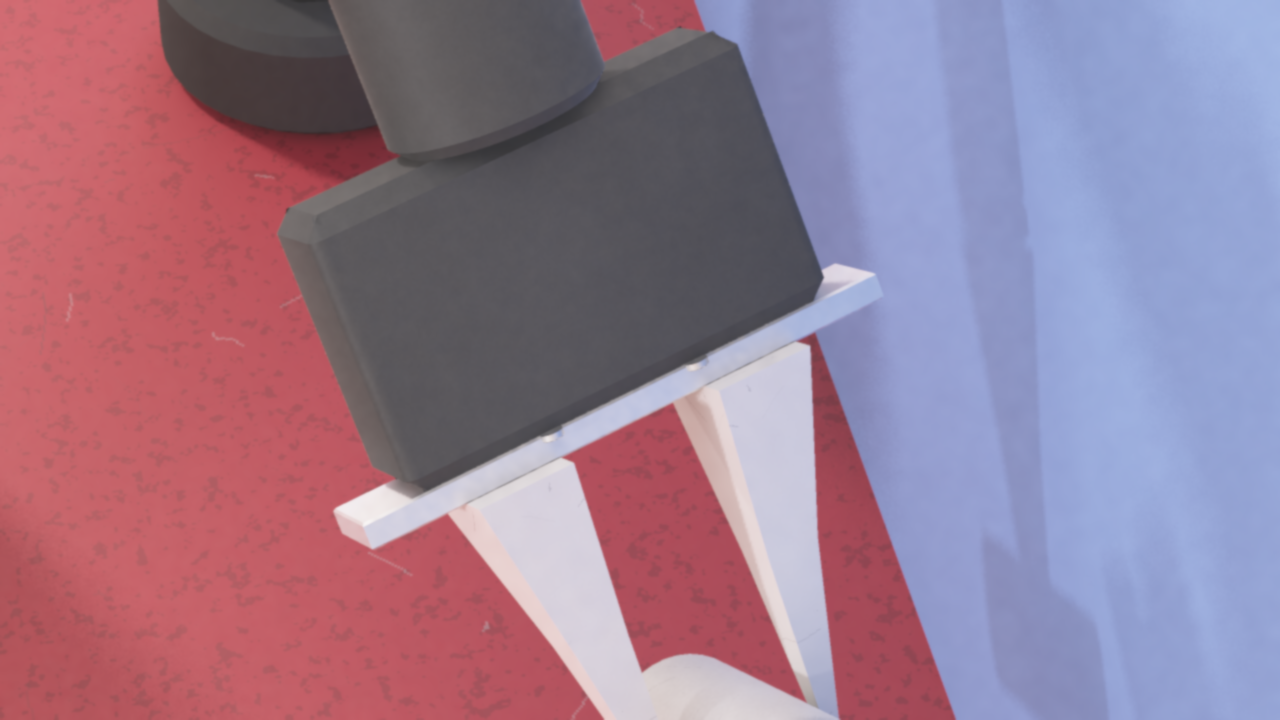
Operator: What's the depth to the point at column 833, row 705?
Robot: 87.8 cm
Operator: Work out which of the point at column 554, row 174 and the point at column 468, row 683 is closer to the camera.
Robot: the point at column 554, row 174
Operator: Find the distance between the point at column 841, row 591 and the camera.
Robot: 105.0 cm
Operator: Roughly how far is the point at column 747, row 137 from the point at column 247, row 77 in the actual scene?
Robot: 34.7 cm
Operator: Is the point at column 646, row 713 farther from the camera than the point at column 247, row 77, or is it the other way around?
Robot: the point at column 247, row 77
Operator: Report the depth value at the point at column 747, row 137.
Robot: 84.4 cm
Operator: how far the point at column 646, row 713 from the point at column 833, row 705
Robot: 4.3 cm
